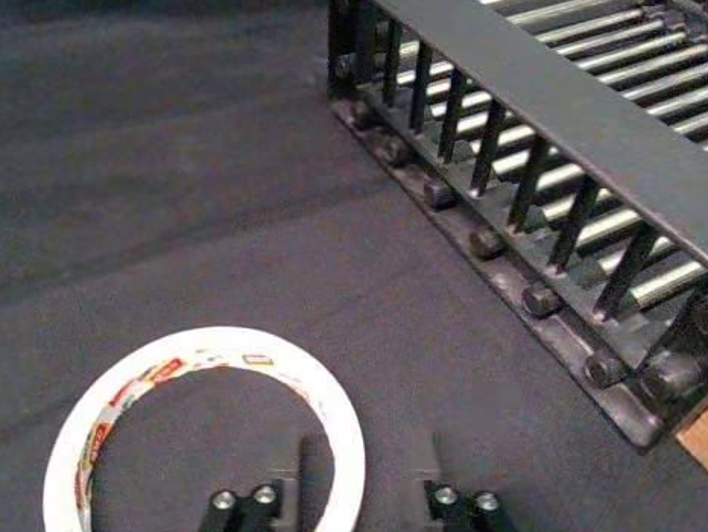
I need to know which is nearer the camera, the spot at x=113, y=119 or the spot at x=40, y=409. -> The spot at x=40, y=409.
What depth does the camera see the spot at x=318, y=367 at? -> I'd say 0.195 meters.
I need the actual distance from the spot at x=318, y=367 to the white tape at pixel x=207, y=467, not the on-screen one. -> About 0.046 meters apart.
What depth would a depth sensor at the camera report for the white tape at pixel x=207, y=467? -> 0.183 meters.
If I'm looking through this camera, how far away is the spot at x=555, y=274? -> Maybe 0.211 meters.
